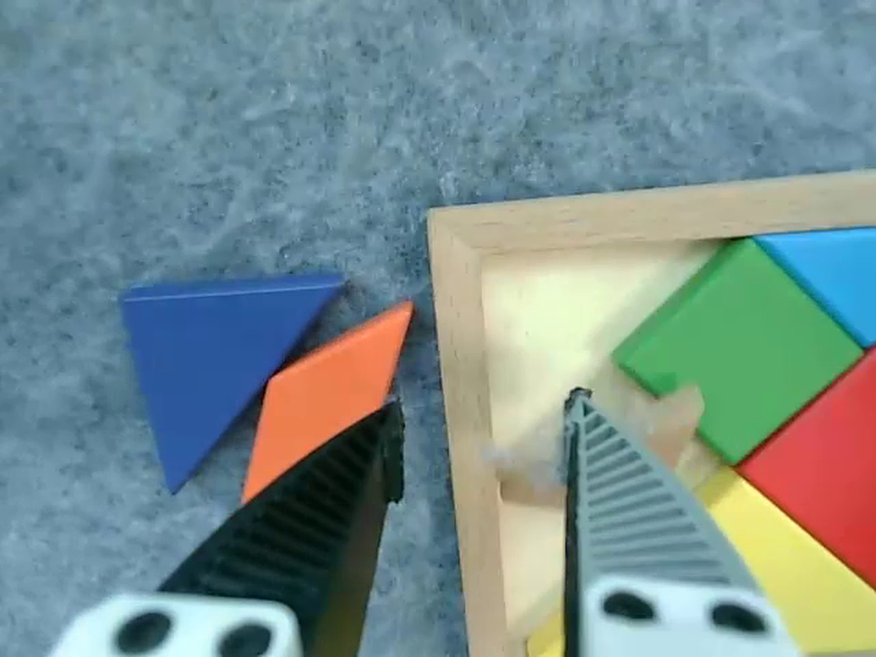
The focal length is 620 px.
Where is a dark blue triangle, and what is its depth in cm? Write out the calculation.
Pixel: (205, 344)
Edges: (136, 286), (261, 388)
Span in pixels = sqrt((261 - 136)^2 + (388 - 286)^2) = 161 px
Actual span: about 3.3 cm
Depth = focal length * actual span / span in pixels = 620 * 3.3 / 161 = 12.7 cm
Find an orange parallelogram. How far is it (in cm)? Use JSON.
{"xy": [329, 397], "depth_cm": 13.1}
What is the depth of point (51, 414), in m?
0.143
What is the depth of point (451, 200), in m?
0.127
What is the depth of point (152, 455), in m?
0.146
